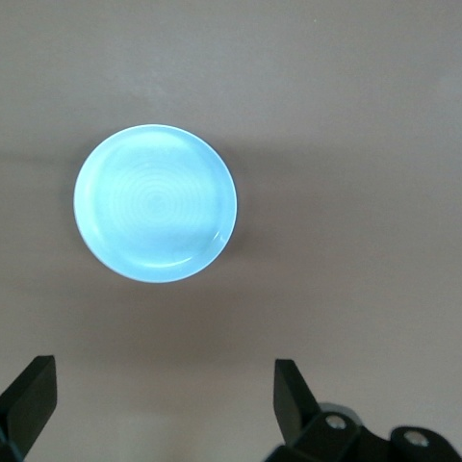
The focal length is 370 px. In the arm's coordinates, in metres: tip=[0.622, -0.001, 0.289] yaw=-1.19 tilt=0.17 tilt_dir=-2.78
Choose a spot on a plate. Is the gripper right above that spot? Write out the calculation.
Plate: at (156, 204)
Going straight down, the gripper lands at: (181, 214)
Gap right in the image ≈ -0.030 m
Gap up in the image ≈ 0.012 m
Image right, in the arm's axes = (cos(yaw), sin(yaw)) = (cos(-1.19), sin(-1.19)) = (0.372, -0.928)
Image up, in the arm's axes = (-sin(yaw), cos(yaw)) = (0.928, 0.372)
Move = gap right × image right + gap up × image up = -0.030 × (0.372, -0.928) + 0.012 × (0.928, 0.372) = (0.000, 0.032) m
Target = tip + move = (0.622, -0.001) + (0.000, 0.032) = (0.622, 0.031) m
Distance to move = √(0.000² + 0.032²) = 0.032 m
Lined up (within 0.02 m)? 0.032 ≥ 0.02, so no
